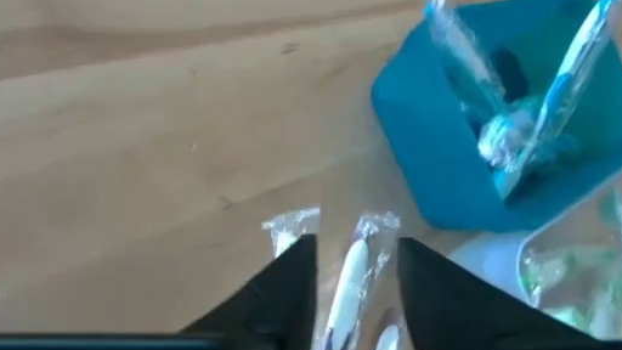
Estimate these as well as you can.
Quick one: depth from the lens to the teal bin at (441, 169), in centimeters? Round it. It's about 22 cm away.
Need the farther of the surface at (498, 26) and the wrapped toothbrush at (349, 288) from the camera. The surface at (498, 26) is farther.
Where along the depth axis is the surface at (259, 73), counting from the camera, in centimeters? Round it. It's 23 cm away.
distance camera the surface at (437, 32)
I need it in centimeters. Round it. That's 20 cm.
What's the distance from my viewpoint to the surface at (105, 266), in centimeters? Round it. It's 17 cm away.
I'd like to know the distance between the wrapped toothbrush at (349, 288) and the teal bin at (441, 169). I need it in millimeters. Approximately 83 mm.
